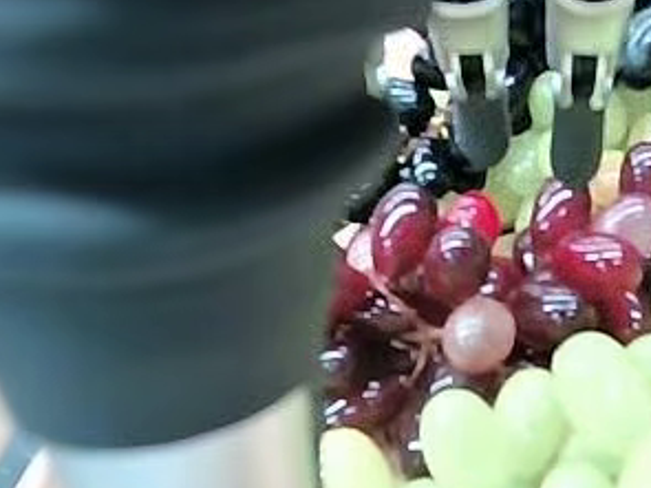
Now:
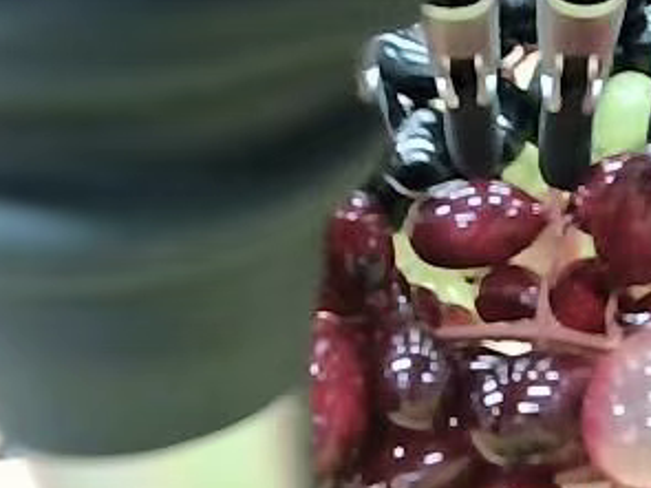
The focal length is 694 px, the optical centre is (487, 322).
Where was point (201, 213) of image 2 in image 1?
on the gripper
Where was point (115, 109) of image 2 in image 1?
on the gripper
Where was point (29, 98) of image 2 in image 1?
on the gripper
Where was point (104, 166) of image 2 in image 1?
on the gripper
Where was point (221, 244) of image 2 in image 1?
on the gripper
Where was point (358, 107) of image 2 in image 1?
on the gripper
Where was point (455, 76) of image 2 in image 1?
on the gripper
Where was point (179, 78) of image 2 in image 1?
on the gripper
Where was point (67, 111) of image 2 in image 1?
on the gripper
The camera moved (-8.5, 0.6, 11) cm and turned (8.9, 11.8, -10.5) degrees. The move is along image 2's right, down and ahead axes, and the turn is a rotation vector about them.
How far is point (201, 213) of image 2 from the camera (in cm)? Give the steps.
Same point in image 1: it moves with the camera, so can't triangulate
Depth ≈ 5.2 cm
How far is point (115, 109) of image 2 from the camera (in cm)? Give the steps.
Same point in image 1: it moves with the camera, so can't triangulate
Depth ≈ 4.6 cm
